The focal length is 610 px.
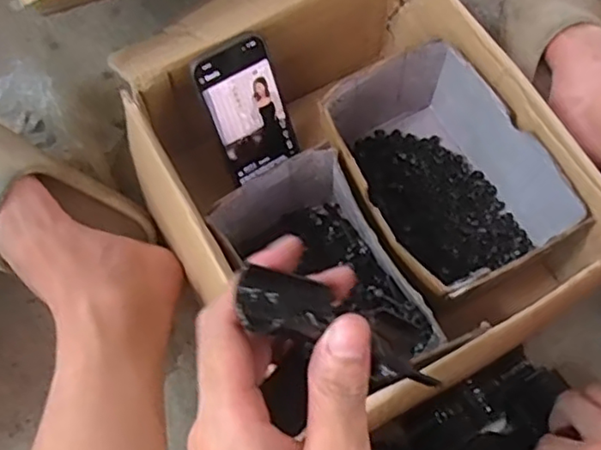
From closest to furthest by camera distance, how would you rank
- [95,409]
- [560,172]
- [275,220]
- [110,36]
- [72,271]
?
1. [95,409]
2. [72,271]
3. [560,172]
4. [275,220]
5. [110,36]

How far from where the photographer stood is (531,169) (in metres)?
0.540

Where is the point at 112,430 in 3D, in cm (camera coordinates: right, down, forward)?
(-12.1, 13.3, 39.6)

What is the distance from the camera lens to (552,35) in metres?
0.593

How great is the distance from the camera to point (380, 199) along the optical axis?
0.579 m

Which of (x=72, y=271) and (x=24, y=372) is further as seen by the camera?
(x=24, y=372)

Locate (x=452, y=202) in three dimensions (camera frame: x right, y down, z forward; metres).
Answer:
(0.147, -0.022, 0.590)

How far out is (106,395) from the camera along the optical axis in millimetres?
415

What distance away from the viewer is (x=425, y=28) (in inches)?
23.95

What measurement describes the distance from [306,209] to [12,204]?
259mm

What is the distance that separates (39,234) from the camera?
457 millimetres

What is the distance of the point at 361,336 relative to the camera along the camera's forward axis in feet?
0.743

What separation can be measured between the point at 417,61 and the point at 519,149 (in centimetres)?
12.3

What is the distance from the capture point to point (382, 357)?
0.958ft

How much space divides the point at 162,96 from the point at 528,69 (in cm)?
36.2

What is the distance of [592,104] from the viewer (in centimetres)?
53.9

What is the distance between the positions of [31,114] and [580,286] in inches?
18.84

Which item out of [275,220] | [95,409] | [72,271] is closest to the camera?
[95,409]

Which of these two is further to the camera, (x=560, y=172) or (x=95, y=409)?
(x=560, y=172)

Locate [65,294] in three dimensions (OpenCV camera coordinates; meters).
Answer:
(-0.173, 0.051, 0.453)

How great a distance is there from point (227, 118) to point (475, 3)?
373 millimetres

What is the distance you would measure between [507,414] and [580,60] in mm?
323
